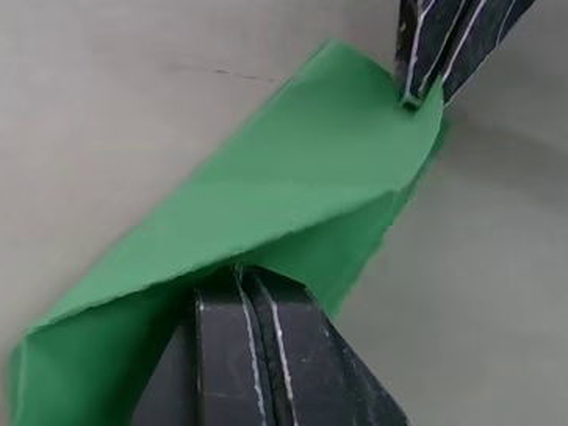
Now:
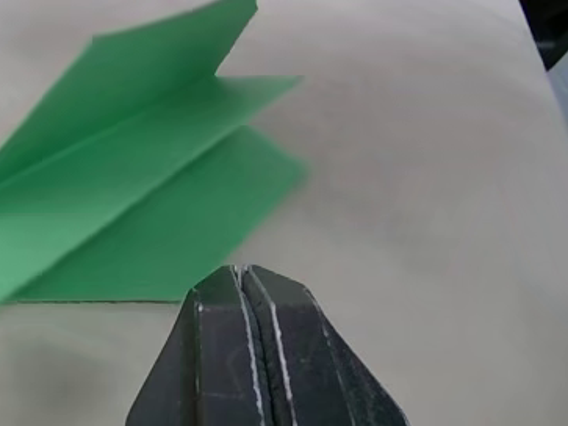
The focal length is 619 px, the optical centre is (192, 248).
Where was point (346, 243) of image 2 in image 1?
[526, 203]
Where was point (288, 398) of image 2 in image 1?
on the gripper
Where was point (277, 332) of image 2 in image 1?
on the gripper
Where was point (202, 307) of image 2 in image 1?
on the gripper
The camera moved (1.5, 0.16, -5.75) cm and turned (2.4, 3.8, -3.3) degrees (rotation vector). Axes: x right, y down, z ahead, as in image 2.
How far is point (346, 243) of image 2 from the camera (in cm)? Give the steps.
Same point in image 1: (526, 203)
Lens distortion: small
With the camera's turn undone = (526, 203) rotated by (-2.4, -3.8, 3.3) degrees = (476, 248)
Shift in x = 476 − 346 = 130 px
Pixels from centre = 476 − 192 = 284 px
Depth = (focal length × move right − pixels from centre × move ahead) / shift = (619 × 1.5 − 284 × (-5.75)) / 130 = (928.5 − (-1633)) / 130 = 2561.5 / 130 = 19.7 cm
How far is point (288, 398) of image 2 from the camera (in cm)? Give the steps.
Same point in image 1: it moves with the camera, so can't triangulate
Depth ≈ 6.4 cm
